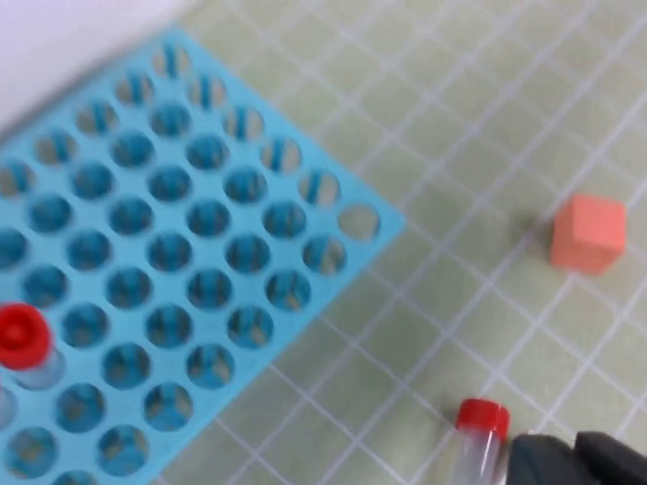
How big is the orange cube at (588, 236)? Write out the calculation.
Real size ≈ 5.3 cm
Edges: (584, 272), (593, 196)
Size in pixels = √((593 - 584)² + (272 - 196)²) = 77 px
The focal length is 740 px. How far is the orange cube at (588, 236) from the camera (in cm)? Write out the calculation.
Distance = focal length · real size / size in pixels = 740 · 5.3 / 77 = 50.9 cm
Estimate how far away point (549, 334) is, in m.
0.510
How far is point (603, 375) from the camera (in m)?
0.501
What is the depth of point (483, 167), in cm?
56.4
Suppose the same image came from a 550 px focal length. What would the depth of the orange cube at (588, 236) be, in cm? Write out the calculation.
Distance = focal length · real size / size in pixels = 550 · 5.3 / 77 = 37.9 cm
